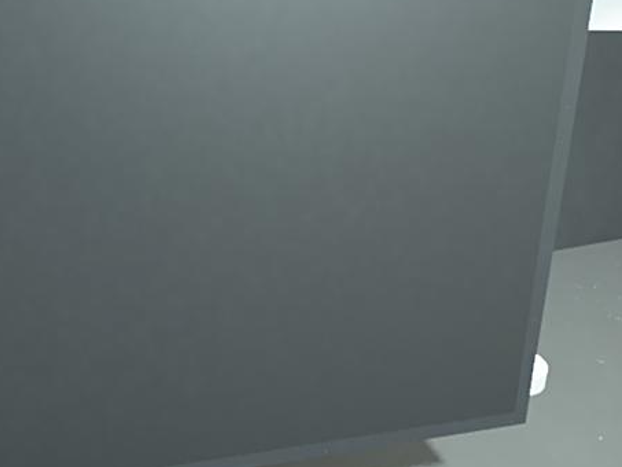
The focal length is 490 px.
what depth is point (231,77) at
20.5 cm
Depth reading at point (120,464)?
25.4 cm
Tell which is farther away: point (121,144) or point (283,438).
Point (283,438)
